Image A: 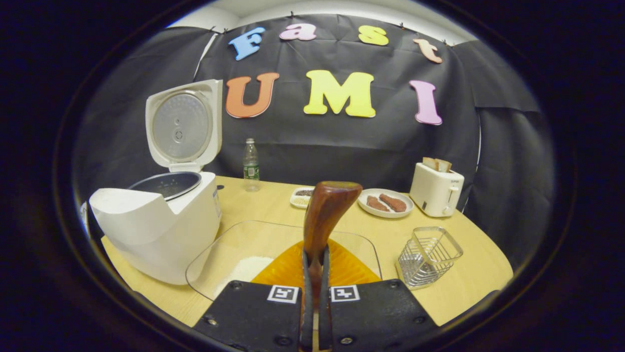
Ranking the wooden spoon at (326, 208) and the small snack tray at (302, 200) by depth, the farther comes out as the small snack tray.
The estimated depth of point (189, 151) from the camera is 0.281 m.
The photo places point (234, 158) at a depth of 0.772 m.
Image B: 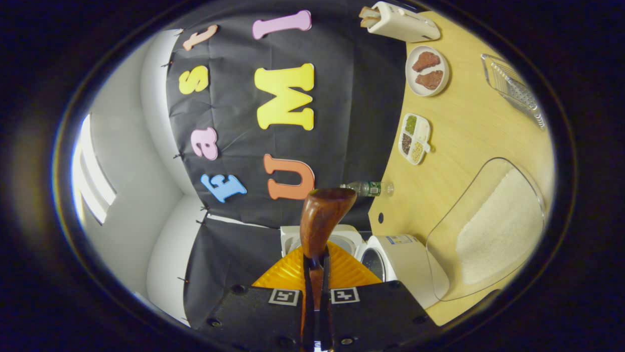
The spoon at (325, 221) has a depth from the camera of 0.090 m.
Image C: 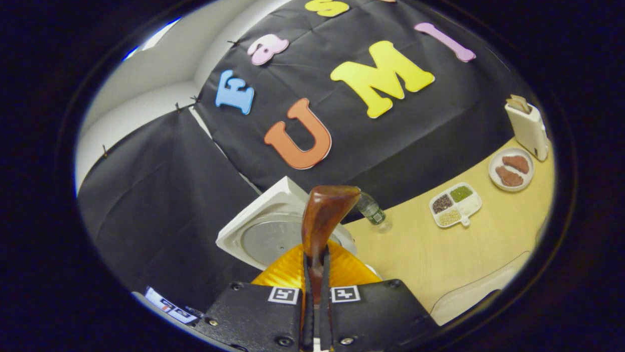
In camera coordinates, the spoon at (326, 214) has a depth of 0.087 m.
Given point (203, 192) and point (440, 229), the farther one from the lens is point (203, 192).
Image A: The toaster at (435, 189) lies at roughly 0.385 m from the camera.
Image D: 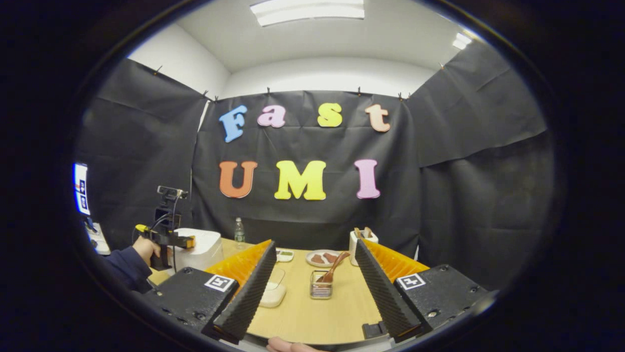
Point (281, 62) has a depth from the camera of 1.770 m.
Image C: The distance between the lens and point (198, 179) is 0.688 m.
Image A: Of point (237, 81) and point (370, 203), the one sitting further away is point (237, 81).
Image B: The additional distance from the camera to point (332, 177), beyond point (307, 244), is 0.702 m.
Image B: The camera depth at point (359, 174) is 0.763 m.
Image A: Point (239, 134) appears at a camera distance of 0.742 m.
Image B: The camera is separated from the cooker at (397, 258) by 0.242 m.
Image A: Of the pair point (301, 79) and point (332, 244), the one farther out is point (301, 79).
